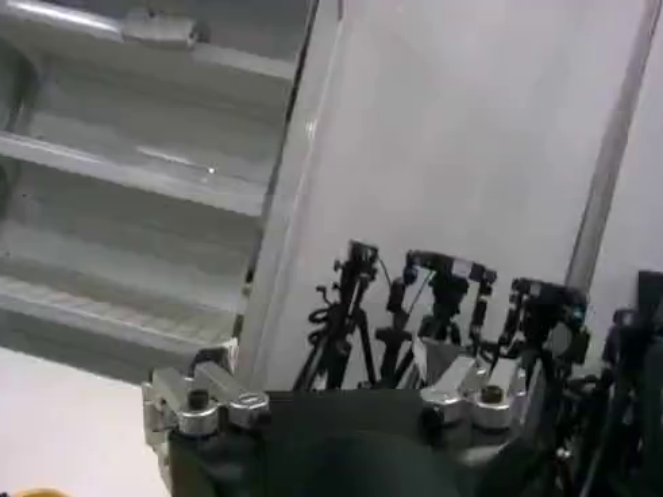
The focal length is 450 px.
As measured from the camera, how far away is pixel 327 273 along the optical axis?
1.59 meters

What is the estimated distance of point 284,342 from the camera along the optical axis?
1564 millimetres

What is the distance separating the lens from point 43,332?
140.2 cm

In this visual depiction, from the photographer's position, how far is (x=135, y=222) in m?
1.43

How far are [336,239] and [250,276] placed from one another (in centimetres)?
68.3

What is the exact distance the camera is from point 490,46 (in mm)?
1612

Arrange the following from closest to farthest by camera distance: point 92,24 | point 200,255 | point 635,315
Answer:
point 92,24 → point 635,315 → point 200,255

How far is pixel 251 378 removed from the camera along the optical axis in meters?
1.55

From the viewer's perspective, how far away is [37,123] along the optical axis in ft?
4.73

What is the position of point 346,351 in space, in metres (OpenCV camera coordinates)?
(0.035, 0.251, 1.086)

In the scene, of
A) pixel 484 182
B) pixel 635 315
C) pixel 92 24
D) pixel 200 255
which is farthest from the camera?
pixel 484 182

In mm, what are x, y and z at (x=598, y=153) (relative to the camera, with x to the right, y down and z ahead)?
(962, -342, 1631)

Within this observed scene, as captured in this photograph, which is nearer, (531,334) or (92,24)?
(92,24)

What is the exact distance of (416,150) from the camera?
1.62 meters

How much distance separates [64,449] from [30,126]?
4.550ft

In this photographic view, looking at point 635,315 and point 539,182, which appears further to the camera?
point 539,182

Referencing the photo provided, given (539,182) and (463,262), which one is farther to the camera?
(539,182)

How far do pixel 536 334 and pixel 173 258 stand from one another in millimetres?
1112

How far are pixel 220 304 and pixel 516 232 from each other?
42.53 inches

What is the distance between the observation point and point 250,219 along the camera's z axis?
1.44m

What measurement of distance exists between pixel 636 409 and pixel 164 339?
3.957 ft

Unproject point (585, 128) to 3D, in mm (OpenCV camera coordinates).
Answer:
(910, -427, 1625)

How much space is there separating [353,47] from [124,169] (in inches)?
36.81
